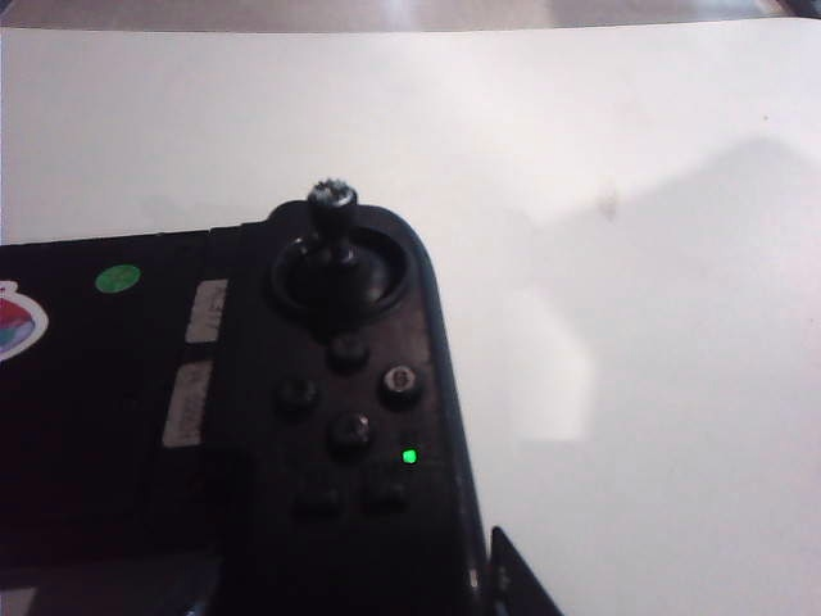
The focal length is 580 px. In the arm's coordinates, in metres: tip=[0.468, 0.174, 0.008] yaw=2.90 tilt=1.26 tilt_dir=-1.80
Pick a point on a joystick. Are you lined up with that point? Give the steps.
Joystick: at (332, 211)
Going straight down, the gripper lands at: (363, 533)
Error right in the image ≈ -0.008 m
Error up in the image ≈ 0.048 m
Image right, in the arm's axes = (cos(yaw), sin(yaw)) = (cos(2.90), sin(2.90)) = (-0.971, 0.239)
Image up, in the arm's axes = (-sin(yaw), cos(yaw)) = (-0.239, -0.971)
Move = error right · image right + error up · image up = -0.008 · (-0.971, 0.239) + 0.048 · (-0.239, -0.971) = (-0.004, -0.049) m
Target = tip + move = (0.468, 0.174) + (-0.004, -0.049) = (0.464, 0.125) m
Length of the move = √((-0.004)² + (-0.049)²) = 0.049 m
Lined up (within 0.02 m)? 0.049 ≥ 0.02, so no
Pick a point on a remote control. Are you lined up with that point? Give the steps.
Remote control: at (258, 424)
Going straight down, the gripper lands at: (363, 533)
Error right in the image ≈ -0.017 m
Error up in the image ≈ 0.012 m
Image right, in the arm's axes = (cos(yaw), sin(yaw)) = (cos(2.90), sin(2.90)) = (-0.971, 0.239)
Image up, in the arm's axes = (-sin(yaw), cos(yaw)) = (-0.239, -0.971)
Move = error right · image right + error up · image up = -0.017 · (-0.971, 0.239) + 0.012 · (-0.239, -0.971) = (0.014, -0.016) m
Target = tip + move = (0.468, 0.174) + (0.014, -0.016) = (0.482, 0.158) m
Length of the move = √(0.014² + (-0.016)²) = 0.021 m
Lined up (within 0.02 m)? 0.021 ≥ 0.02, so no
